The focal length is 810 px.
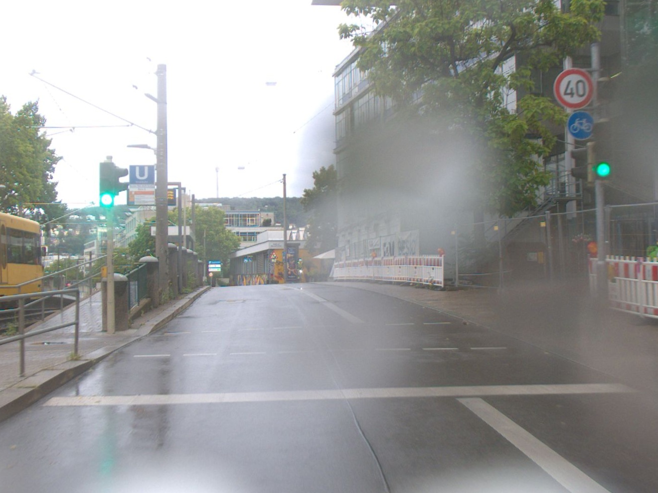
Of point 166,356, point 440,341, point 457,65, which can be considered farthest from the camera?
point 457,65

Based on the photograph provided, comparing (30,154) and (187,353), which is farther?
(30,154)

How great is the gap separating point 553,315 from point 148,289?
9961 mm

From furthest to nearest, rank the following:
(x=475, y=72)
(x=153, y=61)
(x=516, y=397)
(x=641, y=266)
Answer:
(x=475, y=72) > (x=153, y=61) > (x=641, y=266) > (x=516, y=397)

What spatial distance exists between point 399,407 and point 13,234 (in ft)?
79.6

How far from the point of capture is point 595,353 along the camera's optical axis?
10.8 m

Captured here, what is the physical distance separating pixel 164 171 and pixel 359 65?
8488 millimetres

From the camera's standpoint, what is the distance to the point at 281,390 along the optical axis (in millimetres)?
8650

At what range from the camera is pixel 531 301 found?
63.1ft

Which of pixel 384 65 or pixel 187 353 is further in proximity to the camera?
pixel 384 65

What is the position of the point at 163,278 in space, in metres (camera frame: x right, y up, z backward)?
(-4.70, -0.86, -22.95)

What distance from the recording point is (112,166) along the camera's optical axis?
49.3 feet

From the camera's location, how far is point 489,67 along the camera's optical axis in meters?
31.2

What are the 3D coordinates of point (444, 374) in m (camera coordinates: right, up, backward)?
(1.35, -1.43, -9.57)

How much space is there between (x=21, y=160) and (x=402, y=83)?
137 ft

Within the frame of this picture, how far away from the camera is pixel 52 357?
445 inches

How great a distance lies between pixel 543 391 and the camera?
27.5 feet

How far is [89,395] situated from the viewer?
857cm

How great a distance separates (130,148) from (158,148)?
0.83m

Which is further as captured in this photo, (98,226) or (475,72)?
(98,226)

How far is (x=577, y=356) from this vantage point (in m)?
10.8

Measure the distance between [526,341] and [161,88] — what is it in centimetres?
1464

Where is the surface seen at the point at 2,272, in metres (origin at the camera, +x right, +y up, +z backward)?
(-11.13, -0.84, -27.35)
